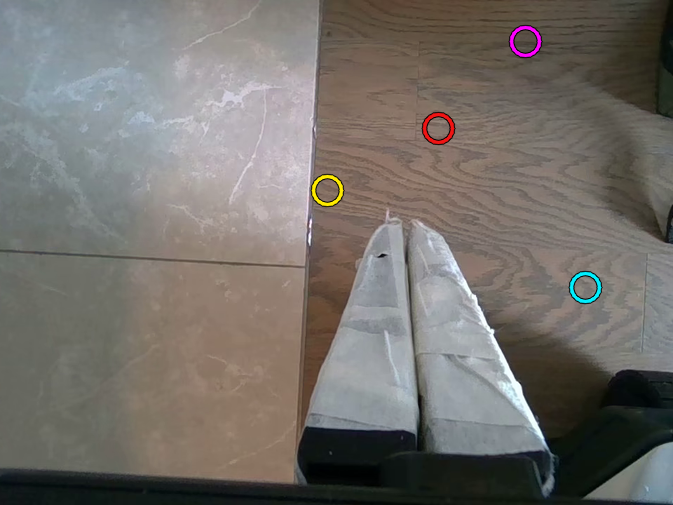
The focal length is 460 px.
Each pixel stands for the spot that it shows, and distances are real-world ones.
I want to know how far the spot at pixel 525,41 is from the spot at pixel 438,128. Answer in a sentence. The spot at pixel 525,41 and the spot at pixel 438,128 sit about 159 mm from each other.
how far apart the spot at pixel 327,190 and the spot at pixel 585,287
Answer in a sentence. The spot at pixel 327,190 and the spot at pixel 585,287 are 355 mm apart.
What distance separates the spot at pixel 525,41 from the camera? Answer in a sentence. The distance between the lens and the spot at pixel 525,41 is 571 mm.
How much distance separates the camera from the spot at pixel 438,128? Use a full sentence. The distance between the camera and the spot at pixel 438,128 comes out to 577 mm.
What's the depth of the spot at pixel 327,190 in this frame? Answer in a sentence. Looking through the camera, the spot at pixel 327,190 is about 584 mm away.
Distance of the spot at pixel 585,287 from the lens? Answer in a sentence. The range from the camera to the spot at pixel 585,287 is 562 mm.
